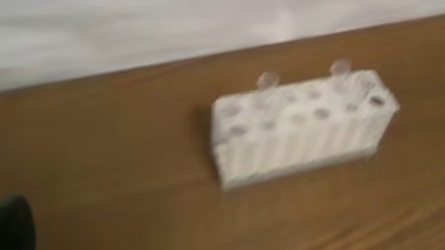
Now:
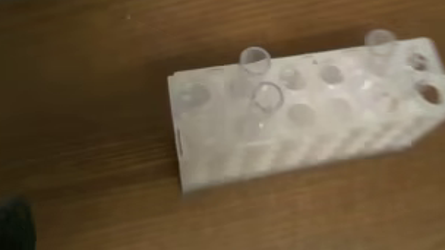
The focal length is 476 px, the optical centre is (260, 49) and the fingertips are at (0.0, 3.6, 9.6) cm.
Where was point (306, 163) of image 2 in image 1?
[305, 160]
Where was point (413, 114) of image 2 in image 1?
[368, 114]
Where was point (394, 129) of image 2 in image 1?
[359, 127]
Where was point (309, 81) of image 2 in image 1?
[302, 98]
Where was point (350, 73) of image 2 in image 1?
[326, 92]
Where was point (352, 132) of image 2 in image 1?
[332, 128]
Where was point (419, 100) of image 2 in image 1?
[371, 104]
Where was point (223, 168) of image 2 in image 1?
[251, 160]
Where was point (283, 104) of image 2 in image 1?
[287, 111]
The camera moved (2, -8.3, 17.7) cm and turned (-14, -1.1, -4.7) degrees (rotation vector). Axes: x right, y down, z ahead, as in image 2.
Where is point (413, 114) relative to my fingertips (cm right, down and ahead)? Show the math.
Match in image 1: (368, 114)
Lens distortion: small
Corrected for the turn = (368, 114) rotated by (14, 1.1, 4.7) degrees = (376, 6)
Shift in y = 6 - 114 = -108 px
Pixels from centre = 6 - 49 = -43 px
Depth = (focal length · move down - pixels from centre · move ahead) / shift = (476 · (-8.3) - (-43) · 17.7) / (-108) = (-3950.8 - (-761.1)) / (-108) = -3189.7 / (-108) = 29.5 cm
Right of the camera = (x - centre x) · depth / focal length = (413 - 260) · 29.5 / 476 = 9.5 cm
Down from the camera = (y - centre y) · depth / focal length = (114 - 49) · 29.5 / 476 = 4.0 cm
From the fingertips = (right, down, depth) - fingertips = (9.5, 4.0, 29.5) - (0.0, 3.6, 9.6) = (9.5, 0.4, 19.9) cm
Between the fingers? no
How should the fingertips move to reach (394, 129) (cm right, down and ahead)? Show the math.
Match in image 1: (359, 127)
Lens distortion: small
Corrected for the turn = (359, 127) rotated by (14, 1.1, 4.7) degrees = (365, 18)
Shift in y = 18 - 129 = -111 px
Pixels from centre = 18 - 49 = -31 px
Depth = (focal length · move down - pixels from centre · move ahead) / shift = (476 · (-8.3) - (-31) · 17.7) / (-111) = (-3950.8 - (-548.7)) / (-111) = -3402.1 / (-111) = 30.6 cm
Right of the camera = (x - centre x) · depth / focal length = (394 - 260) · 30.6 / 476 = 8.6 cm
Down from the camera = (y - centre y) · depth / focal length = (129 - 49) · 30.6 / 476 = 5.1 cm
From the fingertips = (right, down, depth) - fingertips = (8.6, 5.1, 30.6) - (0.0, 3.6, 9.6) = (8.6, 1.5, 21.0) cm
Between the fingers? no
